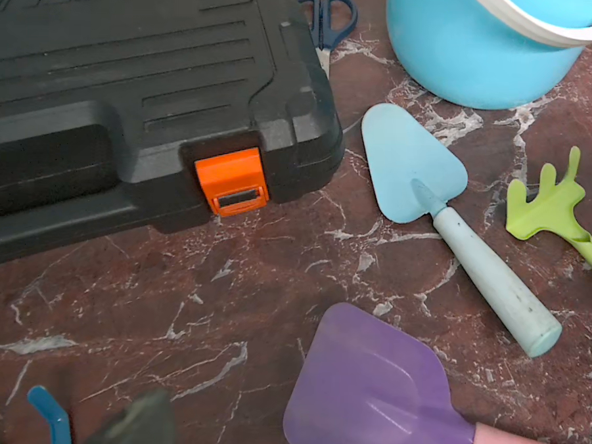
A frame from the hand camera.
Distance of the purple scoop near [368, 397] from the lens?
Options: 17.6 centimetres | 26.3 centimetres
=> 26.3 centimetres
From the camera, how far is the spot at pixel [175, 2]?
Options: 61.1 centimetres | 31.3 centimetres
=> 31.3 centimetres
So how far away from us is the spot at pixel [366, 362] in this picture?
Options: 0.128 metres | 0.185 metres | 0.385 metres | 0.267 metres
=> 0.267 metres
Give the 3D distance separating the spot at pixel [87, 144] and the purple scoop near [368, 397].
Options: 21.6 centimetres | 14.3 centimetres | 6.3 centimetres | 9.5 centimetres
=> 21.6 centimetres
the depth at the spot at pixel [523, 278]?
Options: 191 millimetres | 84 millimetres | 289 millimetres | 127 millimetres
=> 289 millimetres
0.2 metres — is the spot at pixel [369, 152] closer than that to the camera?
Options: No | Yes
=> No
